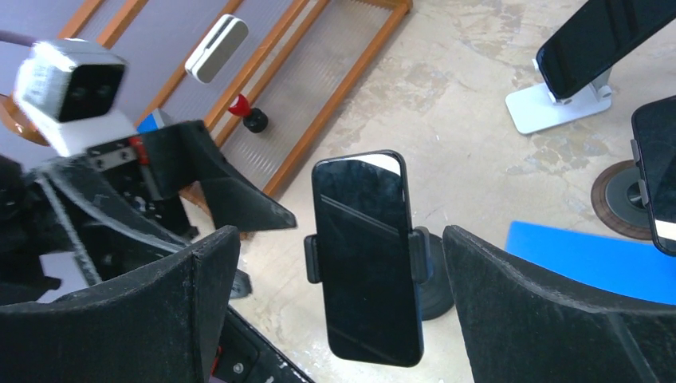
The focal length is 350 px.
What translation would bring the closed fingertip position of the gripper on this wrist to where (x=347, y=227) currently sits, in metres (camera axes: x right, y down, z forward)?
(0.003, 0.006, 0.090)

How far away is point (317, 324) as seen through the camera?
47.9 cm

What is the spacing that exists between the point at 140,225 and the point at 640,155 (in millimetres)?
422

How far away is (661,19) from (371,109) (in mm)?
350

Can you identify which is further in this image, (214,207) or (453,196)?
(453,196)

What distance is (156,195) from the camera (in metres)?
0.26

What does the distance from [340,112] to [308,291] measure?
29.5cm

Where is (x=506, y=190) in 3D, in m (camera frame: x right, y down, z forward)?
(0.208, -0.009, 0.442)

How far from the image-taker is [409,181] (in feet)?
1.63

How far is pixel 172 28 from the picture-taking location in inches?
21.28

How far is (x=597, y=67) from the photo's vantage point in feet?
1.15

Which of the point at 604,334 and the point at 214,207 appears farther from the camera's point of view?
the point at 214,207

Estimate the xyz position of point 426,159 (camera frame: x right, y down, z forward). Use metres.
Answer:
(0.117, -0.054, 0.498)

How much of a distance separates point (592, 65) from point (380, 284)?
1.080 ft

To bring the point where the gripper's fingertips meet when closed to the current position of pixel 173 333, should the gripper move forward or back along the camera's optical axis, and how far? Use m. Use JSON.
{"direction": "back", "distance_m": 0.057}

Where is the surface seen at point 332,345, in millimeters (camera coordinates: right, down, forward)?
(-9, 106, 249)

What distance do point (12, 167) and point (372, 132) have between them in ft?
1.39

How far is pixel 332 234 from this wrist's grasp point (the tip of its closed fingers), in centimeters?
9.7

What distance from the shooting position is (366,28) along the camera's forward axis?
0.61 meters

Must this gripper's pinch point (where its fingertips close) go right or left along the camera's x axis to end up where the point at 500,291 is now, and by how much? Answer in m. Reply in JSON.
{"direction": "right", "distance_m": 0.045}

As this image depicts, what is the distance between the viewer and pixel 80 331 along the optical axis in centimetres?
6.0

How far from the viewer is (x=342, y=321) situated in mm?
243

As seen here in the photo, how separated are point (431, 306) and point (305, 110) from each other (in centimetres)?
38.1

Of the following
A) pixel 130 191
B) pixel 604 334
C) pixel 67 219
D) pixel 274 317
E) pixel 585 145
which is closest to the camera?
pixel 604 334

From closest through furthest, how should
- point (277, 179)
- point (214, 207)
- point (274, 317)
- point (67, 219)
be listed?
point (67, 219), point (214, 207), point (274, 317), point (277, 179)

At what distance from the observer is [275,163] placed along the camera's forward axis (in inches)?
23.28

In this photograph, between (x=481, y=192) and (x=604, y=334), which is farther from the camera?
(x=481, y=192)
